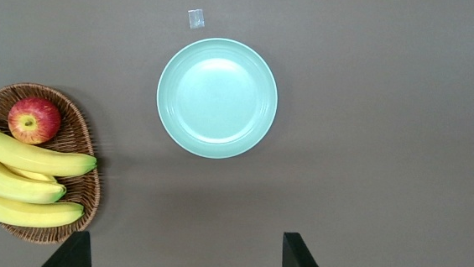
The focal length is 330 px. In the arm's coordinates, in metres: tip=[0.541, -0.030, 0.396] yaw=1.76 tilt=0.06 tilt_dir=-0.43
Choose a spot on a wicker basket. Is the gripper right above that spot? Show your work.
Wicker basket: pixel (72, 138)
Spot straight below the gripper: (210, 121)
Gap right in the image ≈ -0.233 m
Gap up in the image ≈ -0.023 m
Image right, in the arm's axes = (cos(yaw), sin(yaw)) = (cos(1.76), sin(1.76)) = (-0.188, 0.982)
Image up, in the arm's axes = (-sin(yaw), cos(yaw)) = (-0.982, -0.188)
Move = gap right × image right + gap up × image up = -0.233 × (-0.188, 0.982) + (-0.023) × (-0.982, -0.188) = (0.066, -0.224) m
Goal = tip + move = (0.541, -0.030) + (0.066, -0.224) = (0.607, -0.254) m
Distance to move = √(0.066² + (-0.224)²) = 0.234 m
Lined up (within 0.02 m)? 0.234 ≥ 0.02, so no
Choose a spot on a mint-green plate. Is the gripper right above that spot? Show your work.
Mint-green plate: pixel (217, 97)
Spot straight below the gripper: (210, 121)
Gap right in the image ≈ 0.014 m
Gap up in the image ≈ 0.039 m
Image right, in the arm's axes = (cos(yaw), sin(yaw)) = (cos(1.76), sin(1.76)) = (-0.188, 0.982)
Image up, in the arm's axes = (-sin(yaw), cos(yaw)) = (-0.982, -0.188)
Move = gap right × image right + gap up × image up = 0.014 × (-0.188, 0.982) + 0.039 × (-0.982, -0.188) = (-0.041, 0.006) m
Goal = tip + move = (0.541, -0.030) + (-0.041, 0.006) = (0.500, -0.024) m
Distance to move = √((-0.041)² + 0.006²) = 0.041 m
Lined up (within 0.02 m)? 0.041 ≥ 0.02, so no
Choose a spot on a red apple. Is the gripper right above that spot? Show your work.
Red apple: pixel (34, 118)
Spot straight below the gripper: (210, 121)
Gap right in the image ≈ -0.263 m
Gap up in the image ≈ 0.020 m
Image right, in the arm's axes = (cos(yaw), sin(yaw)) = (cos(1.76), sin(1.76)) = (-0.188, 0.982)
Image up, in the arm's axes = (-sin(yaw), cos(yaw)) = (-0.982, -0.188)
Move = gap right × image right + gap up × image up = -0.263 × (-0.188, 0.982) + 0.020 × (-0.982, -0.188) = (0.030, -0.262) m
Goal = tip + move = (0.541, -0.030) + (0.030, -0.262) = (0.571, -0.292) m
Distance to move = √(0.030² + (-0.262)²) = 0.264 m
Lined up (within 0.02 m)? 0.264 ≥ 0.02, so no
